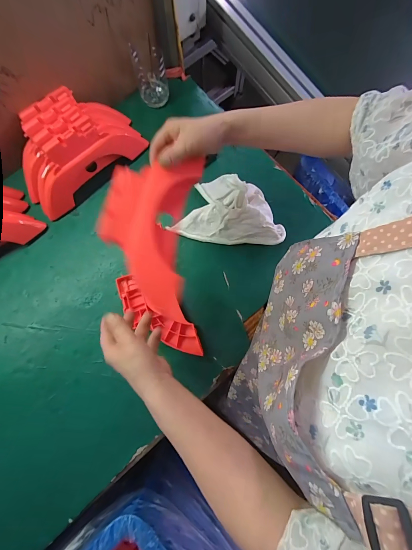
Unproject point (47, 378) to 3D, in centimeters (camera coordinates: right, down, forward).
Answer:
(-27.8, 18.2, 46.4)

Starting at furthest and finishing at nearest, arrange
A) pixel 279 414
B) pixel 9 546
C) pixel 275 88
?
pixel 275 88 > pixel 9 546 > pixel 279 414

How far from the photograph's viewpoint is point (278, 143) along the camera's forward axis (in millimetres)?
377

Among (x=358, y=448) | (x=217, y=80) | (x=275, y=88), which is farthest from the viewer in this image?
(x=217, y=80)

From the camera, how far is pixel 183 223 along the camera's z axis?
0.529 m

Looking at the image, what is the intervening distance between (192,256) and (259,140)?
23.0cm

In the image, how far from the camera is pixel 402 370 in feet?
0.535

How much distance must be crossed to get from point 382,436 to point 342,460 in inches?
1.25

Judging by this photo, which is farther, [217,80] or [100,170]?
[217,80]

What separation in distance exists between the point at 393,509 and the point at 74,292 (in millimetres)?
512

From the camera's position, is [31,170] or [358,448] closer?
[358,448]

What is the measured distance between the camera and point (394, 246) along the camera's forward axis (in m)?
0.201

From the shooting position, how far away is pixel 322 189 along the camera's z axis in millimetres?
622

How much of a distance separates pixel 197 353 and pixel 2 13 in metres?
0.640

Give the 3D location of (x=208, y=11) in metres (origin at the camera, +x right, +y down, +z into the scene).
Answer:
(0.006, -0.614, 0.616)

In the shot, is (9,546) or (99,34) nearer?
(9,546)

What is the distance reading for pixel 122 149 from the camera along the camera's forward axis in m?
0.531

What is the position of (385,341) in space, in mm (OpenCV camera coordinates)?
(117, 43, 172)

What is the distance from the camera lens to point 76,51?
0.486 metres

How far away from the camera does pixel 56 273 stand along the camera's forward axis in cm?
51.1

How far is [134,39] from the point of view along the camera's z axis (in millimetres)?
486

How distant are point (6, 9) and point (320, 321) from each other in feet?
2.130

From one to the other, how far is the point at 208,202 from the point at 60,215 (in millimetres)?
297
